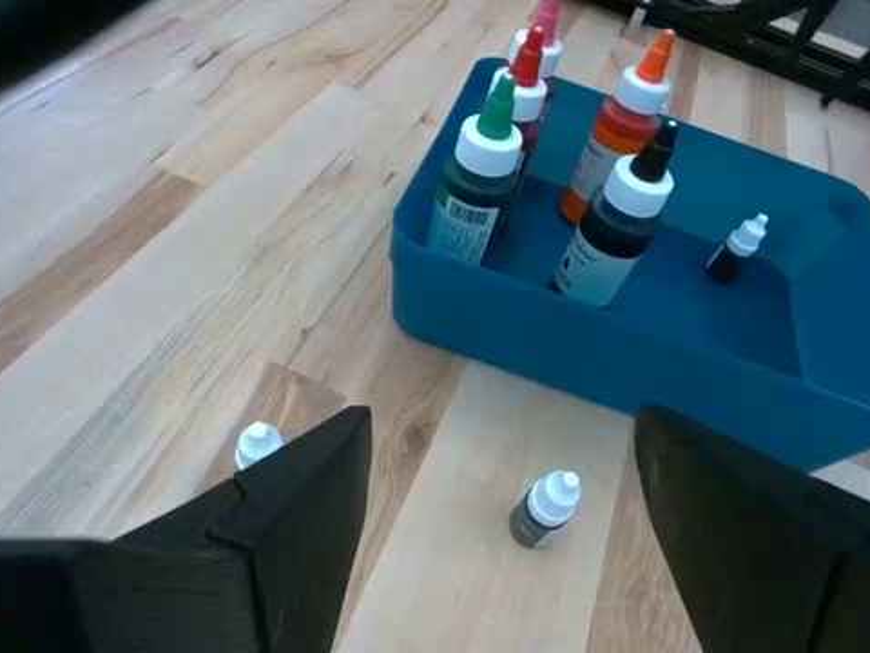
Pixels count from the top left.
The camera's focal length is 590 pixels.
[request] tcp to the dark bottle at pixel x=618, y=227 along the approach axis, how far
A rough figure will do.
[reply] 7 inches
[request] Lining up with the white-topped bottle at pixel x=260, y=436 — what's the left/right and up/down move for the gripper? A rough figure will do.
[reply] Left 3 inches; down 2 inches
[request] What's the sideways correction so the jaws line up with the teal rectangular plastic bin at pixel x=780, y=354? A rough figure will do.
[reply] Right 7 inches
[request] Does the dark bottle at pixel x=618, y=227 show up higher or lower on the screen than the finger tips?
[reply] Higher
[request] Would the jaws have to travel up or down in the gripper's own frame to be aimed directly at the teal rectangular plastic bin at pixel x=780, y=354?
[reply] Down
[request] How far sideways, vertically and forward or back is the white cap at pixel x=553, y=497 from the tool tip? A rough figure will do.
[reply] Right 1 inch; down 3 inches; forward 4 inches
